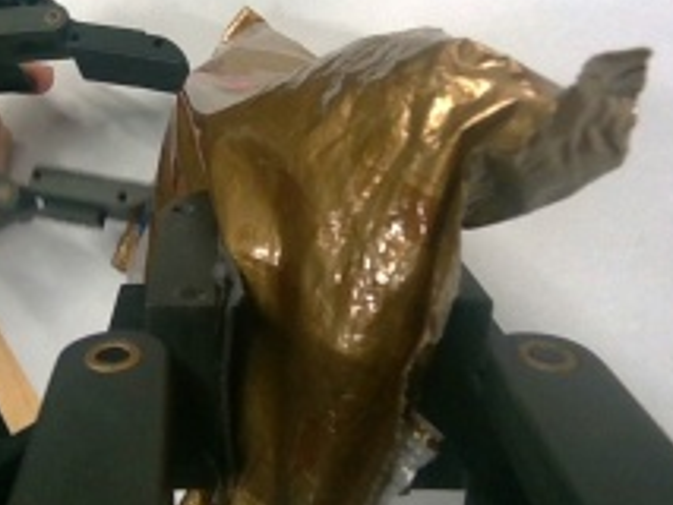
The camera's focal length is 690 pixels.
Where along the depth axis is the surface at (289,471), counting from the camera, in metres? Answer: 0.080
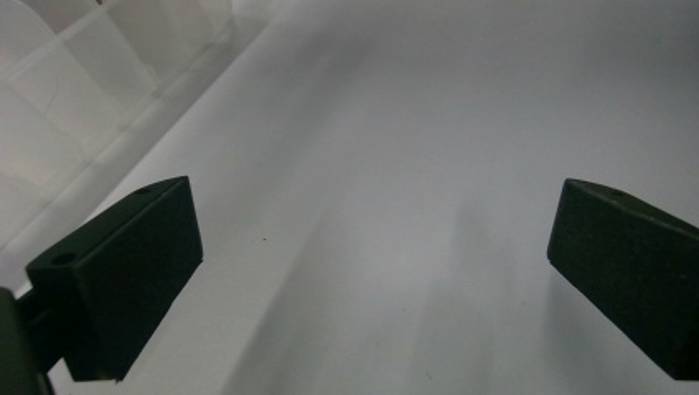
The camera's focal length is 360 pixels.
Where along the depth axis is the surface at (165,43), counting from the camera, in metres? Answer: 0.182
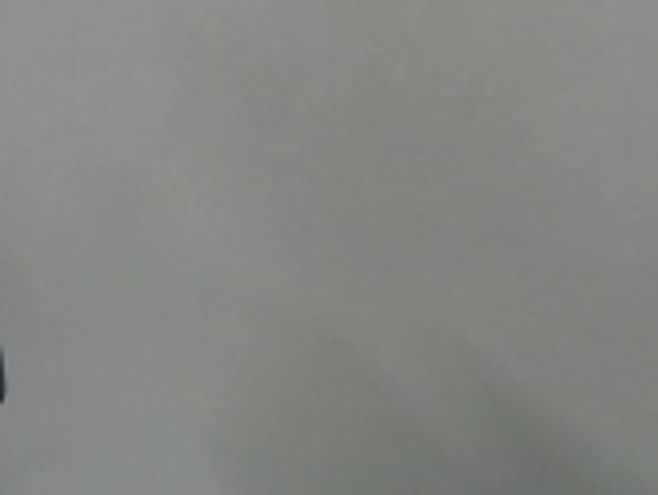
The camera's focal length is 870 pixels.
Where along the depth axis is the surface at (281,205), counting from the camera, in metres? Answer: 0.154
